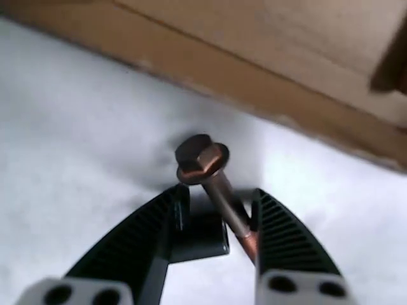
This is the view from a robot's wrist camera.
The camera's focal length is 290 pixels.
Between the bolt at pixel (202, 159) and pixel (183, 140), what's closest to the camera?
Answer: bolt at pixel (202, 159)
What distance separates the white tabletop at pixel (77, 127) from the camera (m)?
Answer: 0.134
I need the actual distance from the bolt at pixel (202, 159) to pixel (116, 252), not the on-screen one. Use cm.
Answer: 4.5
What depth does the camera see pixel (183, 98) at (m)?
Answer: 0.127
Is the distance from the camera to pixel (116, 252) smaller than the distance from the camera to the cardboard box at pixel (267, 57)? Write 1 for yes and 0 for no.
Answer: 1
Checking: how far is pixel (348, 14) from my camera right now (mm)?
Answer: 108
